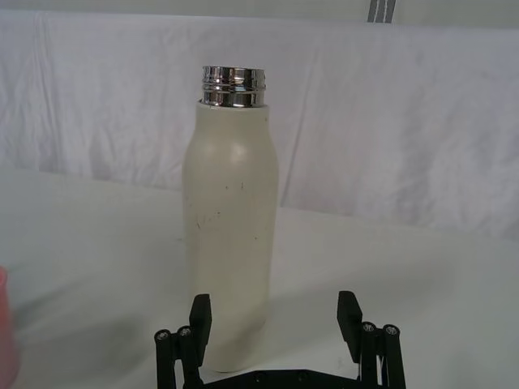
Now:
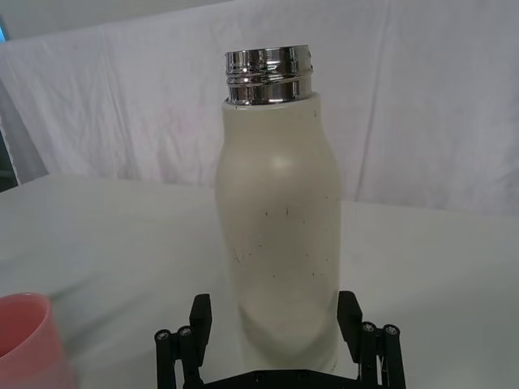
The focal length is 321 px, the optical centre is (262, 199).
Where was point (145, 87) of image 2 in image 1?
[83, 82]
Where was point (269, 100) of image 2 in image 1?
[233, 105]
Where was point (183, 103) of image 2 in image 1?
[124, 102]
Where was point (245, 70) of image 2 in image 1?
[218, 80]
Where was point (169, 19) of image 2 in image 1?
[116, 20]
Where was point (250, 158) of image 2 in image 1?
[217, 144]
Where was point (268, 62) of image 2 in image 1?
[235, 78]
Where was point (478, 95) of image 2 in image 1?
[379, 126]
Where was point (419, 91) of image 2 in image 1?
[337, 118]
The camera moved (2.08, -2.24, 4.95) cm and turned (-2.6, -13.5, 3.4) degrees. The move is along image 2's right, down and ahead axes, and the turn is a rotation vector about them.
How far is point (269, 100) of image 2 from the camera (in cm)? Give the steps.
Same point in image 1: (233, 105)
Lens distortion: small
Corrected for the turn = (233, 105) rotated by (2.6, 13.5, -3.4) degrees = (303, 88)
Parallax in x = 303 - 269 = 34 px
Pixels from centre = 303 - 262 = 41 px
Depth = (focal length * move right - pixels from centre * move ahead) / parallax = (321 * 2.08 - 41 * 4.95) / 34 = (667.68 - 202.95) / 34 = 464.73 / 34 = 13.7 cm
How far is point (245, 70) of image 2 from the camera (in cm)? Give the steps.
Same point in image 1: (218, 80)
Lens distortion: small
Corrected for the turn = (218, 80) rotated by (2.6, 13.5, -3.4) degrees = (286, 65)
Parallax in x = 286 - 245 = 41 px
Pixels from centre = 286 - 262 = 24 px
Depth = (focal length * move right - pixels from centre * move ahead) / parallax = (321 * 2.08 - 24 * 4.95) / 41 = (667.68 - 118.8) / 41 = 548.88 / 41 = 13.4 cm
